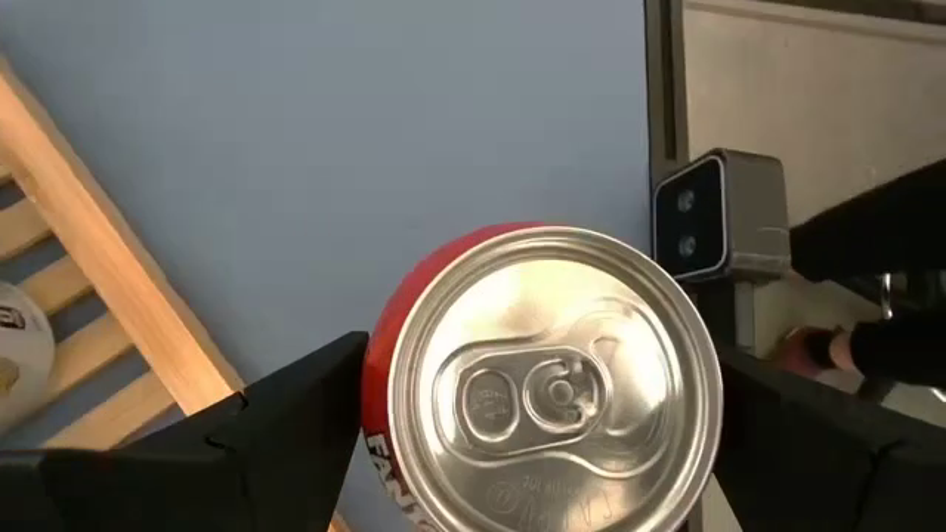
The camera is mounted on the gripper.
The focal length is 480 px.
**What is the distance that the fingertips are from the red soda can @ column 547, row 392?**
29 millimetres

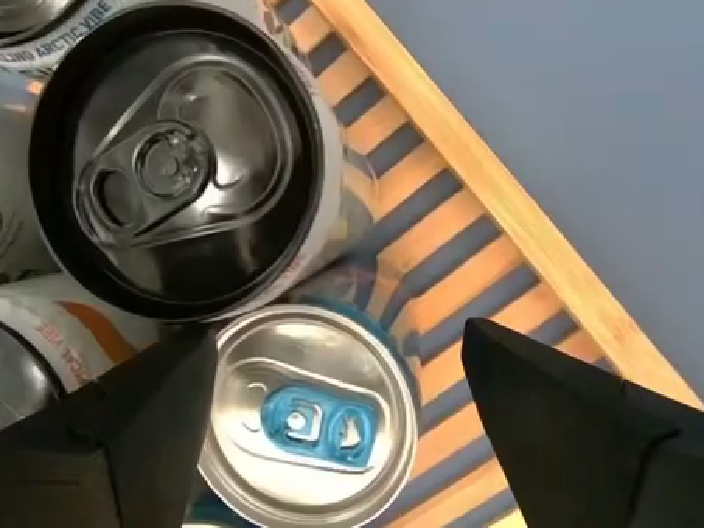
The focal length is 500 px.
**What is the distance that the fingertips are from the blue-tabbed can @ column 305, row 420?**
19 millimetres

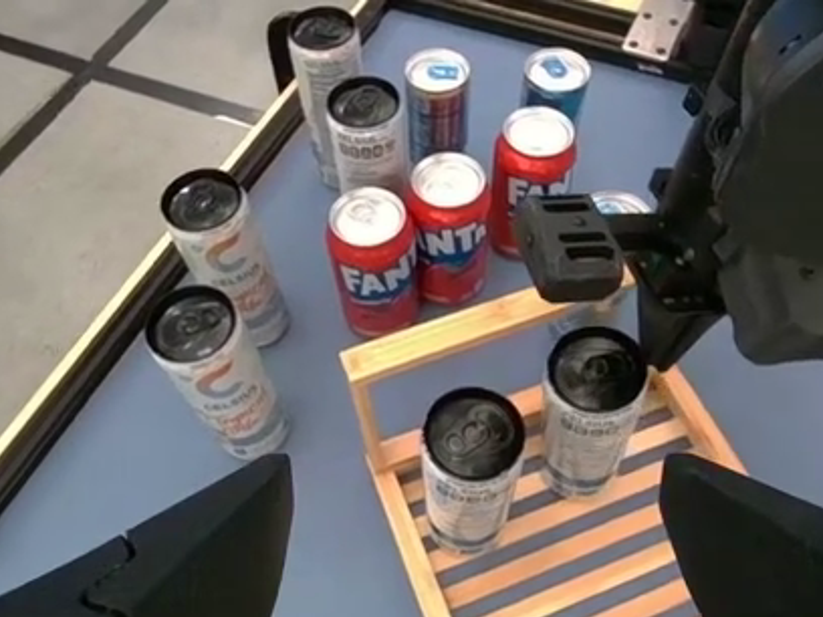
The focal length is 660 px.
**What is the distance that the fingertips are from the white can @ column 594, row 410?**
257 millimetres

